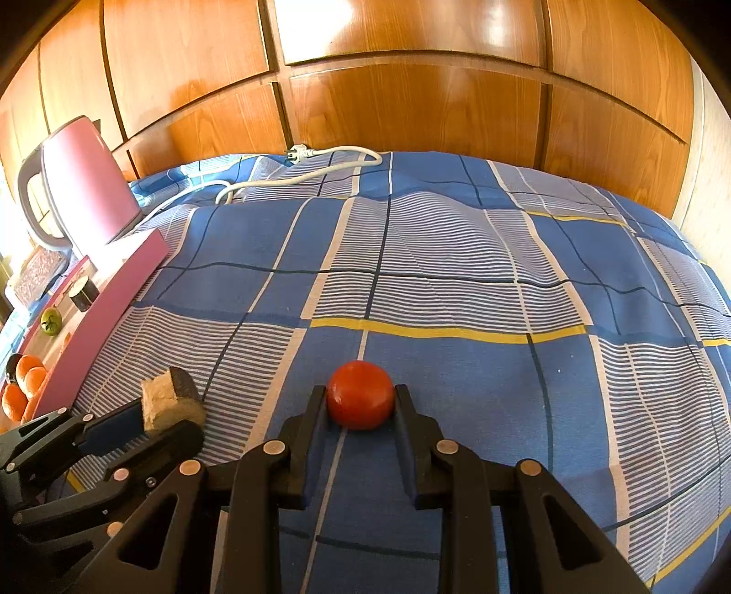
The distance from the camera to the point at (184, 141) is 36.0 centimetres.
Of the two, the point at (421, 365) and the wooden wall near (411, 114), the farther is the wooden wall near (411, 114).
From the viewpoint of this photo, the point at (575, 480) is 7.5 centimetres away.
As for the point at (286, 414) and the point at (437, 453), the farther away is the point at (286, 414).
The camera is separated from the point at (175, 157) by 38.3 centimetres.
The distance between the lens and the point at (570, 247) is 18.1 centimetres.
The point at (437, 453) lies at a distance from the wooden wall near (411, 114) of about 40.4 centimetres.
